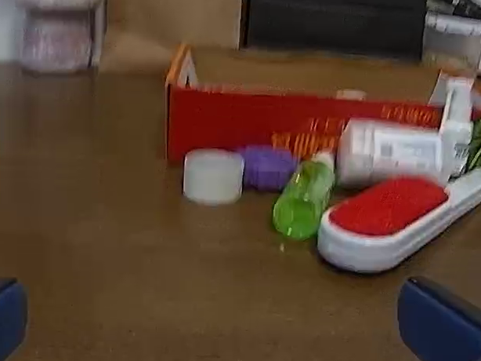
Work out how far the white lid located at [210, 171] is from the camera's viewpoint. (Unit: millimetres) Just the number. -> 422
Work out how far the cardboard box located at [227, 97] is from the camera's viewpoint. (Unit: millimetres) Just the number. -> 479
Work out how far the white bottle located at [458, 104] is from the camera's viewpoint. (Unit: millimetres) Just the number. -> 457
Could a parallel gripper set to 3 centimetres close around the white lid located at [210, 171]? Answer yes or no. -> no
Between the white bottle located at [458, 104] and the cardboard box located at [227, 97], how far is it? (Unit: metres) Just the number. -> 0.194
